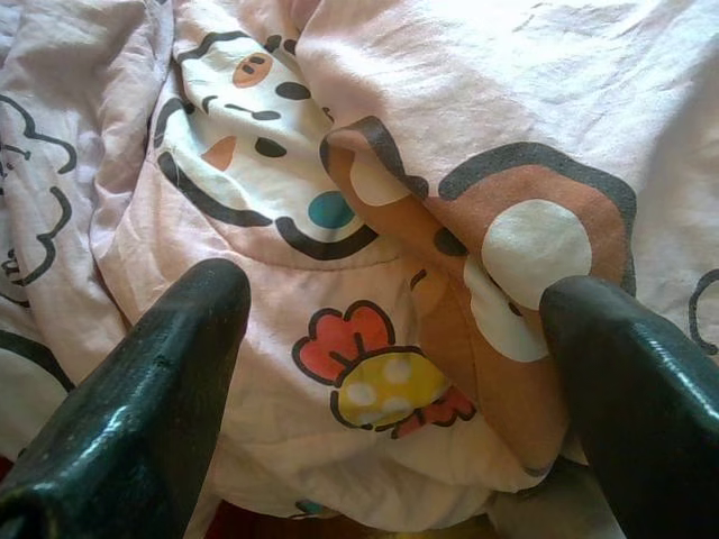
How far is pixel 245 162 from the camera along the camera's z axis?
27.5 centimetres

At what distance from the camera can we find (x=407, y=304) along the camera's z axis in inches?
9.18

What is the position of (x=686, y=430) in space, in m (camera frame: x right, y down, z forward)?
(0.044, 0.021, 0.058)

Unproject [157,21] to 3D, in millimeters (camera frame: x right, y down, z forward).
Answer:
(-142, -177, 319)

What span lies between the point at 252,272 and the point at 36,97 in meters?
0.18

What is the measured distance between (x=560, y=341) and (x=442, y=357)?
0.357 feet

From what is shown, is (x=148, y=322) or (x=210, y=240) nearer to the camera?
(x=148, y=322)

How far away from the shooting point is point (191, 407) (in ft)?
0.23

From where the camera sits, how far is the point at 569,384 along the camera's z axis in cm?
8.9

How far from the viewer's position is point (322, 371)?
0.780 feet

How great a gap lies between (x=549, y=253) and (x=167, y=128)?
240 mm

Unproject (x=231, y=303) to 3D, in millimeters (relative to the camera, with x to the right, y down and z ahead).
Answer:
(-25, 7, 91)

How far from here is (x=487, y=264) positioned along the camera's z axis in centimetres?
17.2

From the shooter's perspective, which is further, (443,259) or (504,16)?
(504,16)

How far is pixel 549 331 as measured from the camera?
0.317 feet

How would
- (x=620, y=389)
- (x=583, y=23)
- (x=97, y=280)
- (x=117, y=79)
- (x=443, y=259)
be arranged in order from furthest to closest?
(x=117, y=79) > (x=97, y=280) > (x=583, y=23) > (x=443, y=259) > (x=620, y=389)

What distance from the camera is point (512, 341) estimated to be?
0.18 metres

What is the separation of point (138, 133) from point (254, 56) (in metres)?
0.10

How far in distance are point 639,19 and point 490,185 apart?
123mm

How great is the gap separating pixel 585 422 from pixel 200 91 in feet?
0.99

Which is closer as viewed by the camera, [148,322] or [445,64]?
[148,322]

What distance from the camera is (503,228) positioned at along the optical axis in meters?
0.17

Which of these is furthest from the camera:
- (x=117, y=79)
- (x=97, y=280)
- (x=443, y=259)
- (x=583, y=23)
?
(x=117, y=79)
